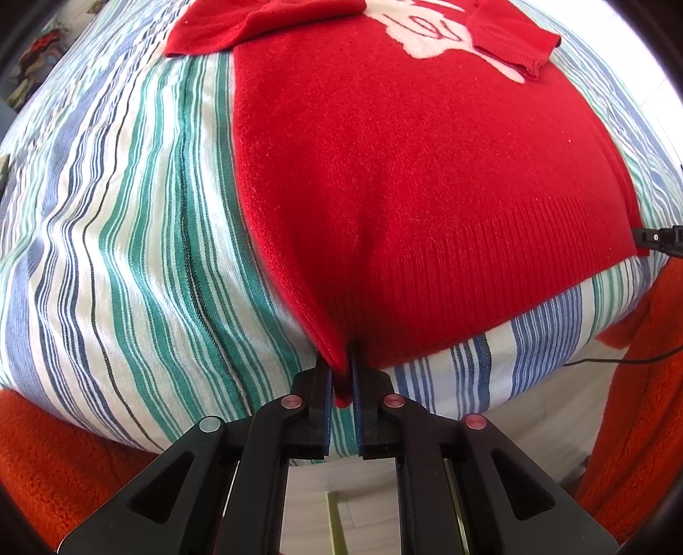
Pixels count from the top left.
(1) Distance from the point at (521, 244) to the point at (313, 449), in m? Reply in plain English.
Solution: The point at (313, 449) and the point at (521, 244) sit about 0.144 m from each other.
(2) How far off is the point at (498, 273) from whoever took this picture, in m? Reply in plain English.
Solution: From where the picture was taken, the point at (498, 273) is about 0.122 m away.
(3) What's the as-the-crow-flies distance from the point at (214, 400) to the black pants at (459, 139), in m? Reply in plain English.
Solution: I don't see any black pants in this image.
